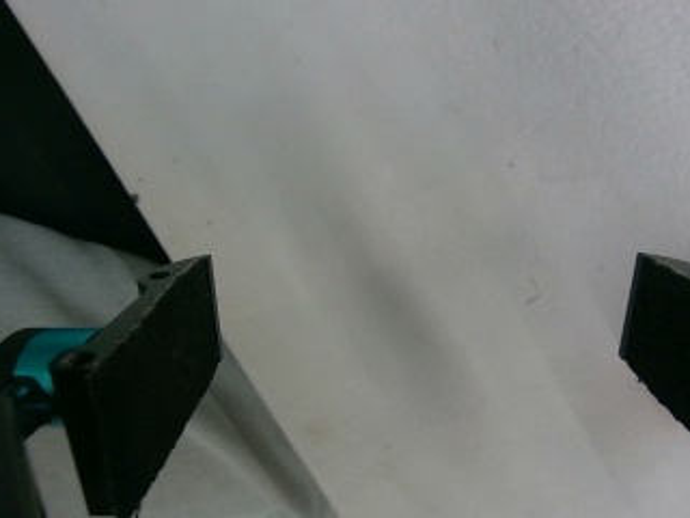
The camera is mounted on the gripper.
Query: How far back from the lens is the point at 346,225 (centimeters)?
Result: 15.0 cm
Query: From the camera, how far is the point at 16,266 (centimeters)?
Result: 26.3 cm
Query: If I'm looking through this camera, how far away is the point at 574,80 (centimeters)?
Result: 13.3 cm
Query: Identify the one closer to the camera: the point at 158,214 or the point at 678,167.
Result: the point at 678,167
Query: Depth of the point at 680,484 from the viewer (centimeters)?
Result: 14.7 cm
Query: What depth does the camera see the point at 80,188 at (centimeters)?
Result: 25.5 cm
